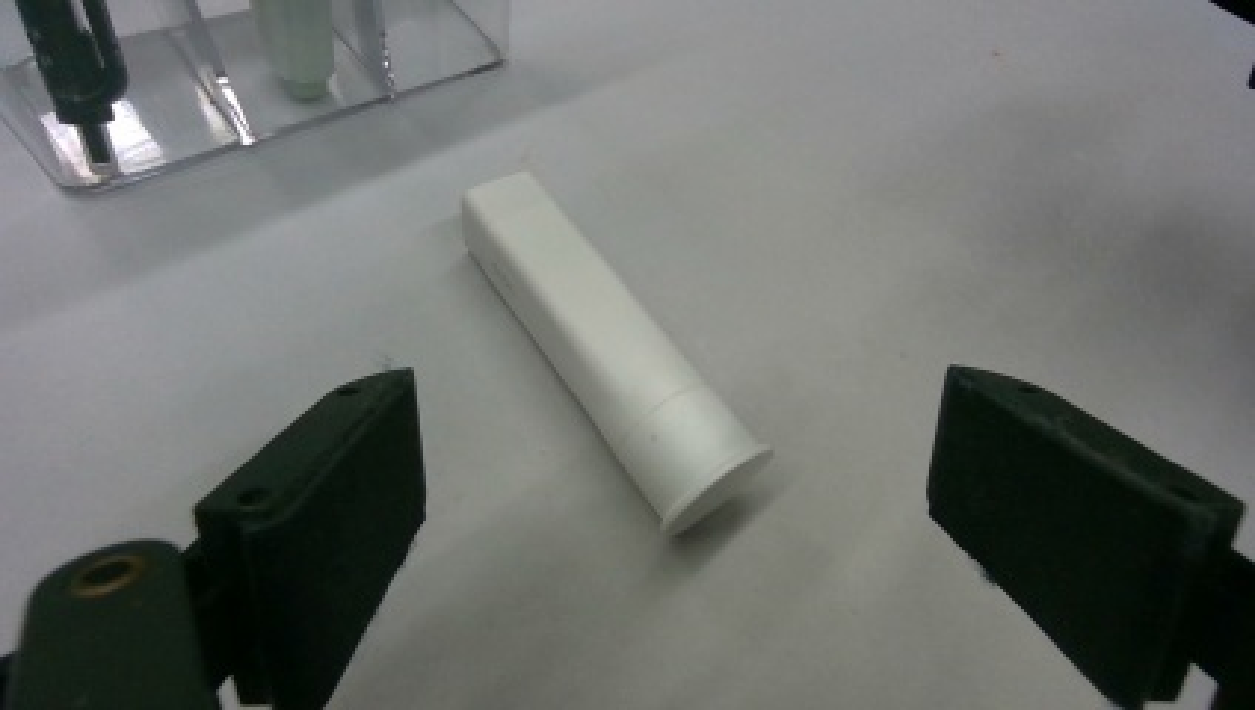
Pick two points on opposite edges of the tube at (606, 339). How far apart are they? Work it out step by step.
Real size ≈ 2.4 cm
Opposite edges: (557, 374), (647, 311)
Size in pixels = √((647 - 557)² + (374 - 311)²) = 110 px
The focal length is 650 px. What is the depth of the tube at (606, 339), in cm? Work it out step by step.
Depth = focal length × real size / size in pixels = 650 × 2.4 / 110 = 14.2 cm
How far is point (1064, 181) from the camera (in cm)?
22.2
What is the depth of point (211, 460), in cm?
12.7
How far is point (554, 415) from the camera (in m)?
0.144
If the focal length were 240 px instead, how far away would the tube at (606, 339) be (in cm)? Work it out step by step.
Depth = focal length × real size / size in pixels = 240 × 2.4 / 110 = 5.2 cm
